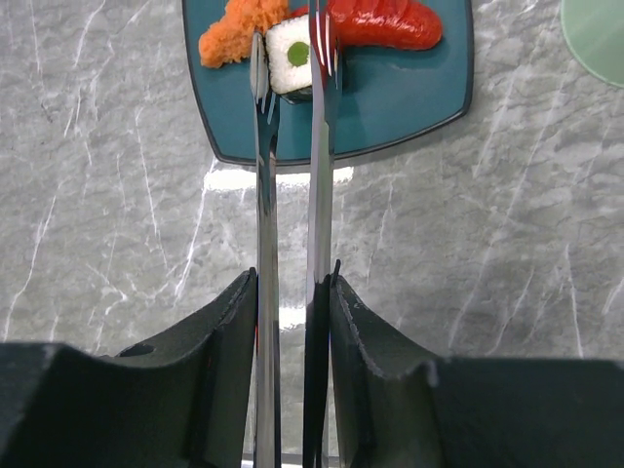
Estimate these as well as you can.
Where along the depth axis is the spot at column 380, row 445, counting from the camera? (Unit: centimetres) The depth is 4.9 cm.
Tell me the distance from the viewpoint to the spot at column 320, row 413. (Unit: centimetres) I'd say 12.6 cm.
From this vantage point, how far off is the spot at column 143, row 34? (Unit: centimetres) The depth is 29.3 cm.
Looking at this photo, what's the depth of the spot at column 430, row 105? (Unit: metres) Maybe 0.237 m.
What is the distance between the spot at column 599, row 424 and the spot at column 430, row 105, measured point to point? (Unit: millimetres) Just about 234 mm.
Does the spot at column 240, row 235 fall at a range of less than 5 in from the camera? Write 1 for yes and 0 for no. 0
